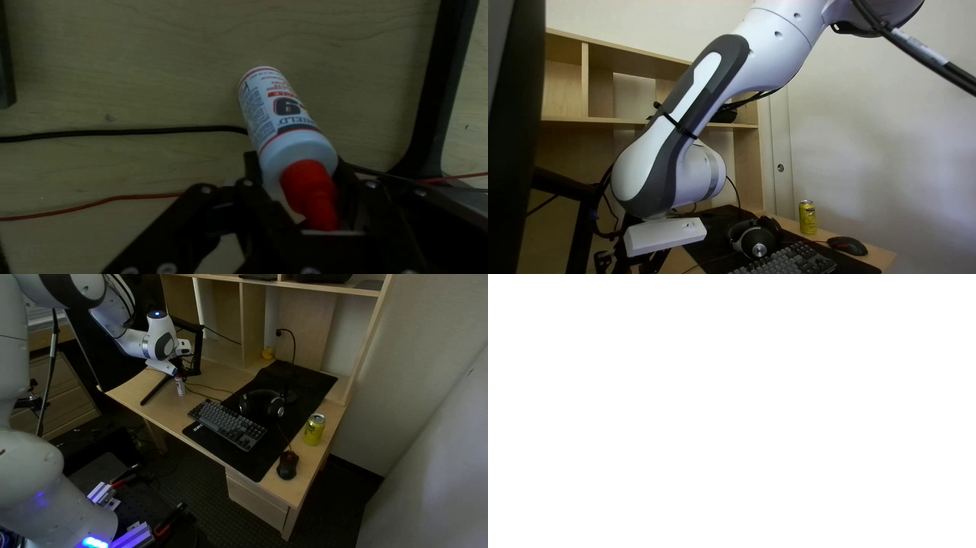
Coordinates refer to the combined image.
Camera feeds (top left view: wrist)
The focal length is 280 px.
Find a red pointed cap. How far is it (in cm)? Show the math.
Location: (311, 190)
Edge pixels: (289, 206), (335, 187)
Size in pixels = √((335 - 289)² + (206 - 187)²) = 50 px
Physical size ≈ 2.4 cm
Distance from the camera = focal length · physical size / size in pixels = 280 · 2.4 / 50 = 13.4 cm
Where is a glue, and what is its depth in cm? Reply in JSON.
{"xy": [279, 108], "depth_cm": 16.6}
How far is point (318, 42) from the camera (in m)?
0.215
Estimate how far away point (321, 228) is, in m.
0.119
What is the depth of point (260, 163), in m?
0.149
